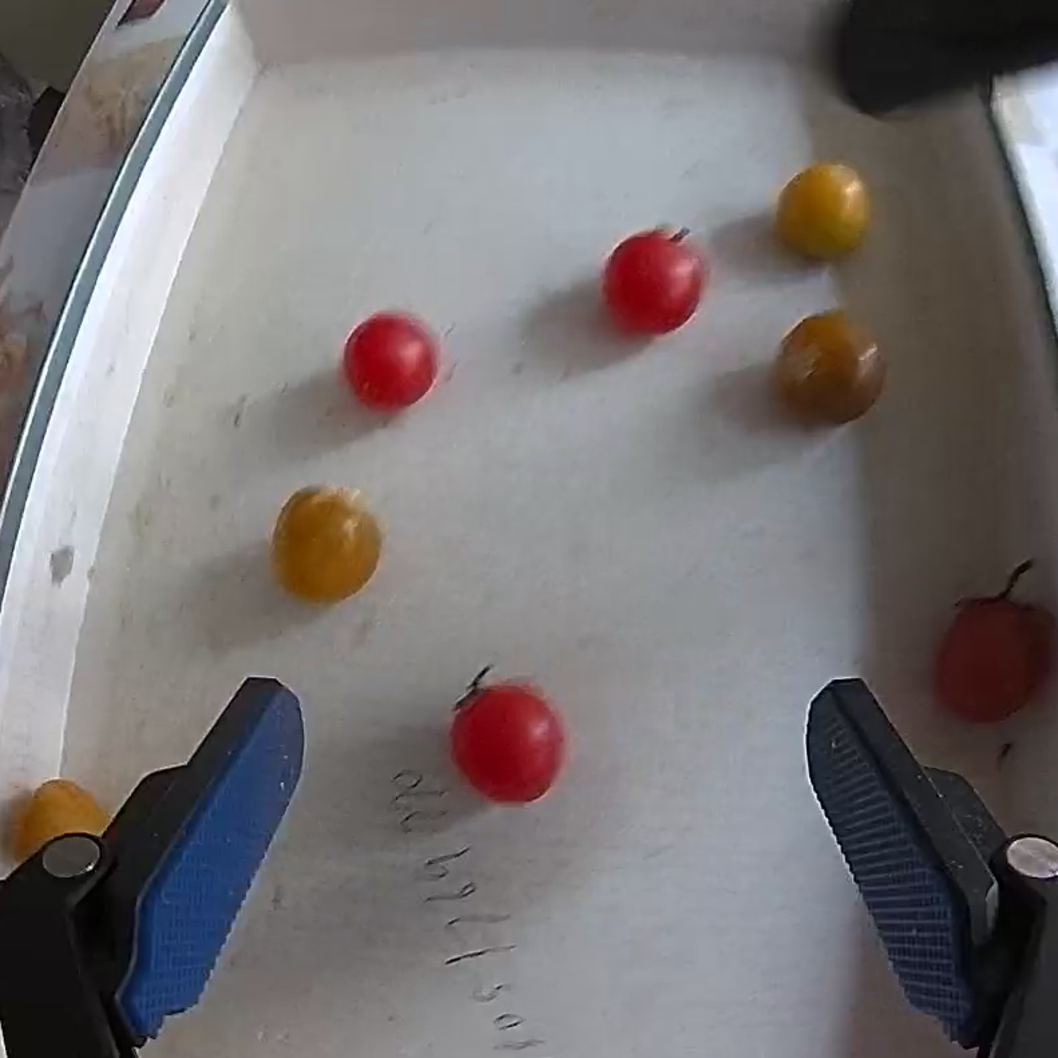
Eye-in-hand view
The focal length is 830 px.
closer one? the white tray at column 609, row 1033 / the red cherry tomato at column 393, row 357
The white tray.

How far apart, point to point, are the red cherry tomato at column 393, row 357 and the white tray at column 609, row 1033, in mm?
Around 138mm.

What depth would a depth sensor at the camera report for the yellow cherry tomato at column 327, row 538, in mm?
Around 147mm.

